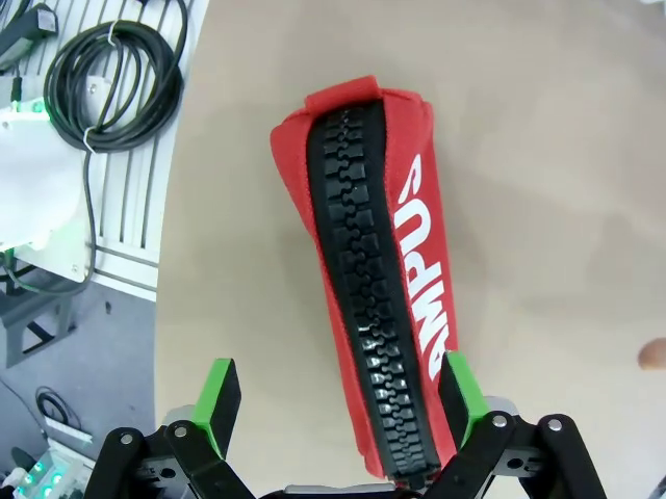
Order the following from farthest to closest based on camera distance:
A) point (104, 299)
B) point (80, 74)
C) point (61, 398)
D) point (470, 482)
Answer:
point (61, 398) > point (104, 299) > point (80, 74) > point (470, 482)

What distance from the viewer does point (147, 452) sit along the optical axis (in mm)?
84

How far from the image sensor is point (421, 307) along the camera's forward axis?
19.5 cm

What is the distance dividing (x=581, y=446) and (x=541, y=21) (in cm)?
23.7

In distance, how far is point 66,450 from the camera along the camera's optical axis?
1.512 metres

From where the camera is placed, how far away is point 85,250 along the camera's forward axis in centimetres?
37.5

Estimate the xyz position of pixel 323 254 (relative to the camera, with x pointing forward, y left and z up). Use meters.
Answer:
(0.133, 0.004, 0.001)

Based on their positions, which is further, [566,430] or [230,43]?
[230,43]

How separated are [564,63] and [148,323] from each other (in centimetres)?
139.5

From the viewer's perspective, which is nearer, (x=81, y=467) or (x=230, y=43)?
(x=230, y=43)

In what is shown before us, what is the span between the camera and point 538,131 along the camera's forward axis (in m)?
0.202

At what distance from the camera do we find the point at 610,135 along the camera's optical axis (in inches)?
7.75

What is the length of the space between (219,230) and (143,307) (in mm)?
1193

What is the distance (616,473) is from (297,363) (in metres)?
0.371

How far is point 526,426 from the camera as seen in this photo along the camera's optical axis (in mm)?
91

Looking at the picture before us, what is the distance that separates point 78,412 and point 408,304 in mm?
1942

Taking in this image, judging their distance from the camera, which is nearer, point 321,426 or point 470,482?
point 470,482

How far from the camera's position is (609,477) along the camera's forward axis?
0.278m

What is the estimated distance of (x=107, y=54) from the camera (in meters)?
0.311

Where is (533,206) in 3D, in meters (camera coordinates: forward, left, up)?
(0.215, -0.126, 0.032)

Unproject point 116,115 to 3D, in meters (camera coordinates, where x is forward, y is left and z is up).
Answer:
(0.315, 0.216, 0.140)

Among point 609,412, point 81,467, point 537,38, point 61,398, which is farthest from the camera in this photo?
point 81,467

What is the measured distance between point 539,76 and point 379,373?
7.87 inches
